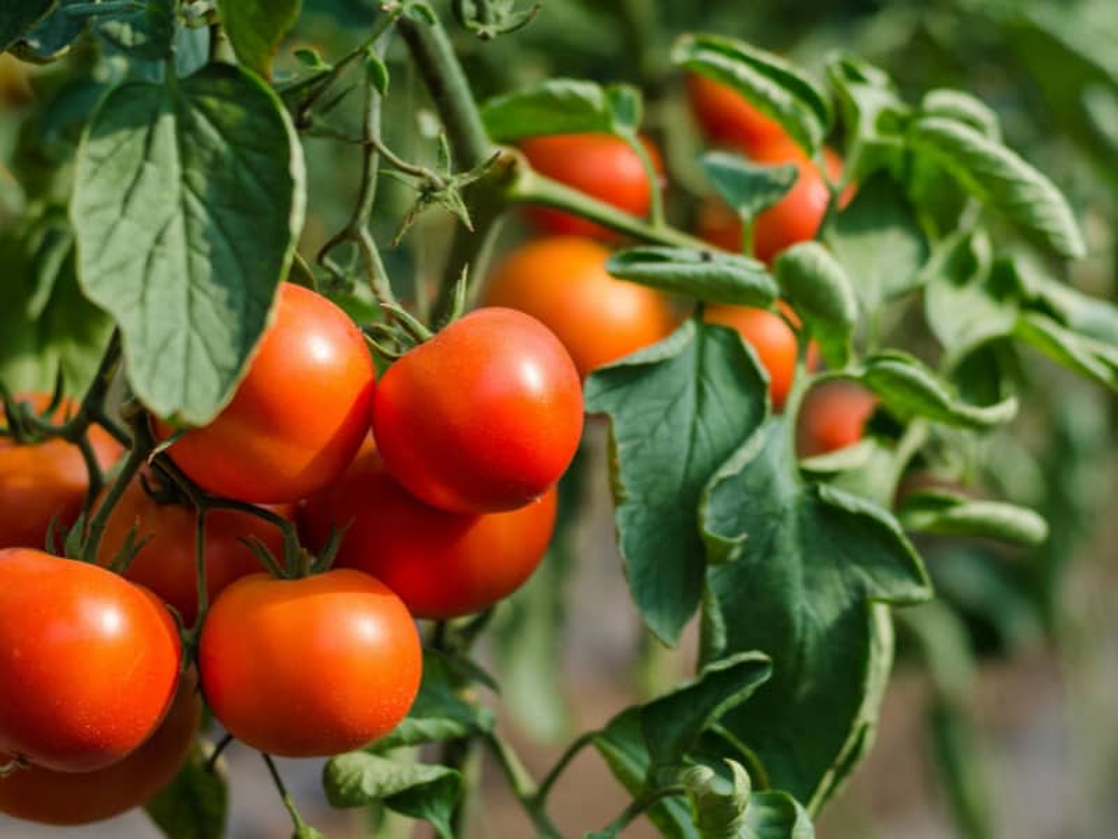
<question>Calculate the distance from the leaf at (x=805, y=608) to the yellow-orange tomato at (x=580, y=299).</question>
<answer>approx 18.4 centimetres</answer>
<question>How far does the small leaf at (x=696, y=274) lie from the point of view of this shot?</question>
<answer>Somewhere near 69.9 centimetres.</answer>
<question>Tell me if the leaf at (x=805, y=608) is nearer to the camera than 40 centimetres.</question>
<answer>No</answer>
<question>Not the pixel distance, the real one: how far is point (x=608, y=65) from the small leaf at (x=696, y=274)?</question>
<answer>Close to 40.0 centimetres.</answer>
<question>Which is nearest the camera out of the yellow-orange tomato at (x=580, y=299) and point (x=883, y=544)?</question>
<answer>point (x=883, y=544)</answer>
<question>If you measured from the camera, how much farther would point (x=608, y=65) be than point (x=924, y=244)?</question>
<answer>I'd say 29.3 centimetres.</answer>
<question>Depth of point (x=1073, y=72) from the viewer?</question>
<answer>The camera is 100.3 centimetres from point (x=1073, y=72).</answer>
